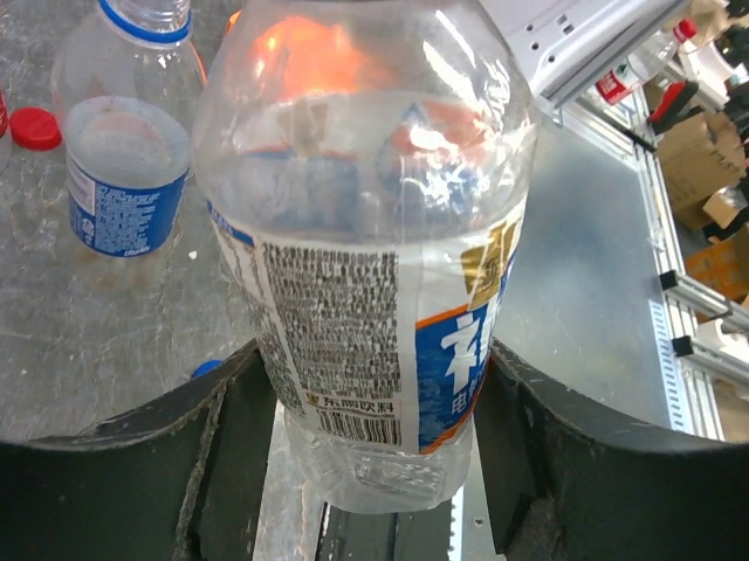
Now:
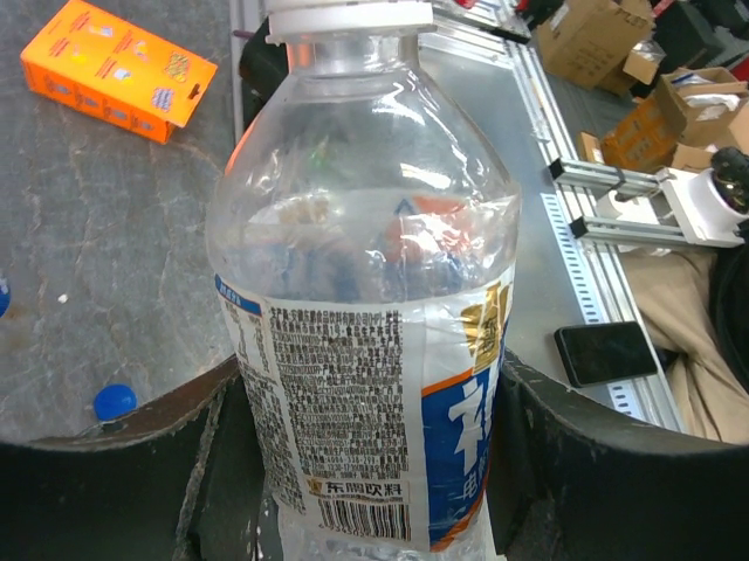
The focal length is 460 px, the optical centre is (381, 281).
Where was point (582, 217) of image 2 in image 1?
[687, 337]
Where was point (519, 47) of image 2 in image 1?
[645, 153]
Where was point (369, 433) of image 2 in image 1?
moved
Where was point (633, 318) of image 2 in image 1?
hidden
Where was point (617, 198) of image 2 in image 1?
[721, 328]
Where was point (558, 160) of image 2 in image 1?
[672, 272]
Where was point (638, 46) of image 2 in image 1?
[723, 189]
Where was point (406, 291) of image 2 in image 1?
moved
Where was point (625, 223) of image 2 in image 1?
[727, 356]
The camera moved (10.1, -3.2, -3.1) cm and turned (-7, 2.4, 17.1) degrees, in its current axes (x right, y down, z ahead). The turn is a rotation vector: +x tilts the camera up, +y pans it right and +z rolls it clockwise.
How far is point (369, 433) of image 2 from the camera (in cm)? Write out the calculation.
In image 1: it moved, so can't triangulate
Estimated depth ≈ 8.8 cm
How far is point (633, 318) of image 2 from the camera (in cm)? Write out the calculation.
In image 1: hidden, so can't triangulate
Estimated depth ≈ 69.8 cm
